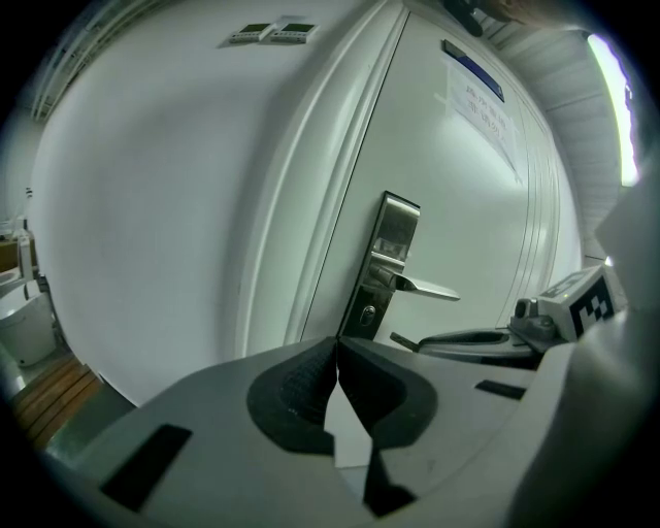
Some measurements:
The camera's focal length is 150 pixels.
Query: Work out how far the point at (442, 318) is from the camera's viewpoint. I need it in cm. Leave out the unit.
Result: 28.9
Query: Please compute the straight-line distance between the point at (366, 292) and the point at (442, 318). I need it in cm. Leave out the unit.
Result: 20.6
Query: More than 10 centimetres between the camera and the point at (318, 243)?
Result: Yes
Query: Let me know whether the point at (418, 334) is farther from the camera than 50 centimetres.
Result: No
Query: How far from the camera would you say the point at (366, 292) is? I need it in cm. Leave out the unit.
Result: 24.1
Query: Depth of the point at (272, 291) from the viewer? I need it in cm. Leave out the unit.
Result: 21.8
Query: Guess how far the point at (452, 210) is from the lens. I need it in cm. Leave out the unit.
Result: 24.8
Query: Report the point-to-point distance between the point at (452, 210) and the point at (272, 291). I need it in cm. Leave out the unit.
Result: 34.7
